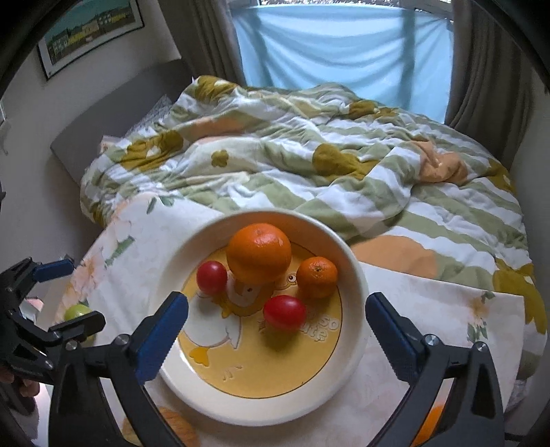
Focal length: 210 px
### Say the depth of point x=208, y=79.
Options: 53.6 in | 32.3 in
32.3 in

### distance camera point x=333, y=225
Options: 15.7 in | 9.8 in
15.7 in

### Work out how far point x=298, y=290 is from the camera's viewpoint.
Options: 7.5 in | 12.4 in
7.5 in

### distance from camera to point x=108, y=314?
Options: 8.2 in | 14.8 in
8.2 in

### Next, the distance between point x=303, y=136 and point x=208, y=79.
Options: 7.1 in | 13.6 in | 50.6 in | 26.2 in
26.2 in

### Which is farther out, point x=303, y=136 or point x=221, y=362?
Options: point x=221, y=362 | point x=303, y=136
point x=303, y=136

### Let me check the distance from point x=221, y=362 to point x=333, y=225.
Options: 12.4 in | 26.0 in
12.4 in

